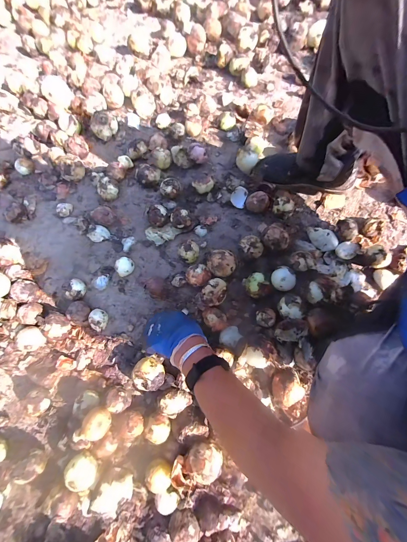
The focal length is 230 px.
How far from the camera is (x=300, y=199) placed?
685 millimetres

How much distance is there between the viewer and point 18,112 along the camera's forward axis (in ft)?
2.808

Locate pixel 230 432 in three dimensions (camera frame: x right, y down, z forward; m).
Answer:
(0.031, 0.184, 0.249)

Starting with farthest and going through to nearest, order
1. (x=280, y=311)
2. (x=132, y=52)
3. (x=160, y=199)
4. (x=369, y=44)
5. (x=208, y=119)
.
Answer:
(x=132, y=52) → (x=208, y=119) → (x=160, y=199) → (x=280, y=311) → (x=369, y=44)

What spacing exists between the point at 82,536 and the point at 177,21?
1.573 m

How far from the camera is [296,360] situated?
18.67 inches

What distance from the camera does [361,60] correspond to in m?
0.306

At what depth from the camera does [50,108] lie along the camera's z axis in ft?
2.587

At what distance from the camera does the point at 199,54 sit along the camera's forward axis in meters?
0.890

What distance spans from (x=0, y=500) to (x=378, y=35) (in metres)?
0.962

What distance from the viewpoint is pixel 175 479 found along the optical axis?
1.352 ft

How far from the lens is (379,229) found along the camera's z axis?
0.601m

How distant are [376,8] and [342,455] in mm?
439

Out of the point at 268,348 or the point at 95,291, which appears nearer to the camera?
the point at 268,348

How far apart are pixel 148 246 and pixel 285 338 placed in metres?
0.419

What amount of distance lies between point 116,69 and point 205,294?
87.3 centimetres

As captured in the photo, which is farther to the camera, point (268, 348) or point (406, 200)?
point (268, 348)

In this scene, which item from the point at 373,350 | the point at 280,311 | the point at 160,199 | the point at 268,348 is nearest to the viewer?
the point at 373,350

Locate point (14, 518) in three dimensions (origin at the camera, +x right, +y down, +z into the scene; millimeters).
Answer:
(-379, 497, 425)

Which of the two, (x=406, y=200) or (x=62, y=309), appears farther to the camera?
(x=62, y=309)

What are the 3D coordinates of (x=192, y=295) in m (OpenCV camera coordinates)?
(-0.027, 0.067, 0.594)

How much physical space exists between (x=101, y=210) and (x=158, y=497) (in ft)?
2.168

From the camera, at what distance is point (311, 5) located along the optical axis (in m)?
0.946
